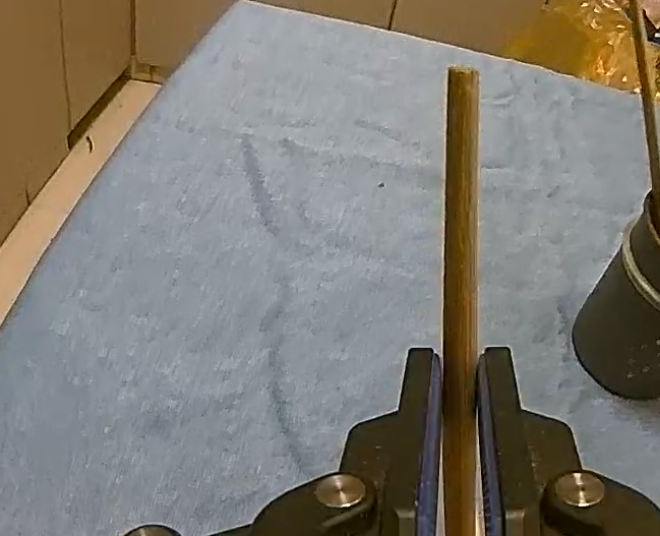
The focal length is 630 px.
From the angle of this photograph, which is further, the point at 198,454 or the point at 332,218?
the point at 332,218

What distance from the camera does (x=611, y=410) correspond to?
31.4cm

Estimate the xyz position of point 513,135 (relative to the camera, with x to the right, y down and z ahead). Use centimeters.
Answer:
(14.9, -10.8, 48.9)

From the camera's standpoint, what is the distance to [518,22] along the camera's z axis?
1.415 metres

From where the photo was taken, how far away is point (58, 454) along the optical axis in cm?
26.3

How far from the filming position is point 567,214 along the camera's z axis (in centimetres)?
42.9

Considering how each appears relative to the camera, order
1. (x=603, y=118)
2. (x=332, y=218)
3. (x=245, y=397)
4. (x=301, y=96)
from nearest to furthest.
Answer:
(x=245, y=397), (x=332, y=218), (x=301, y=96), (x=603, y=118)

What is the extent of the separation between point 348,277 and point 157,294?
11.0 centimetres

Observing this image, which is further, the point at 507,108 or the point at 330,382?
the point at 507,108

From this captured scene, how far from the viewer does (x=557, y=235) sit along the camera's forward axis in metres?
0.412

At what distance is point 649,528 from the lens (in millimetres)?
68

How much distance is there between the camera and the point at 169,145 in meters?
0.421

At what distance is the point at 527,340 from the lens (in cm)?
34.4

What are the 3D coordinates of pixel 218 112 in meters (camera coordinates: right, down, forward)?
(-0.087, -0.114, 0.456)

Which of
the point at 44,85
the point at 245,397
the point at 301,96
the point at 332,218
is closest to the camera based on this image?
the point at 245,397

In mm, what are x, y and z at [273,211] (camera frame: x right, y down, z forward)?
(-36, -35, 392)

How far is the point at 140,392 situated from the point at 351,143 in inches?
9.65

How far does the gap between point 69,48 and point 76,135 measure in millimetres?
265

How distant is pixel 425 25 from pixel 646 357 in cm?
135.3

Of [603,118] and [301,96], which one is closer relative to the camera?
[301,96]

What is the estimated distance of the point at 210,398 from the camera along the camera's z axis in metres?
0.297

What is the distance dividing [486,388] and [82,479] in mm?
218

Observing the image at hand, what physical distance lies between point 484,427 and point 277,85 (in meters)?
0.434
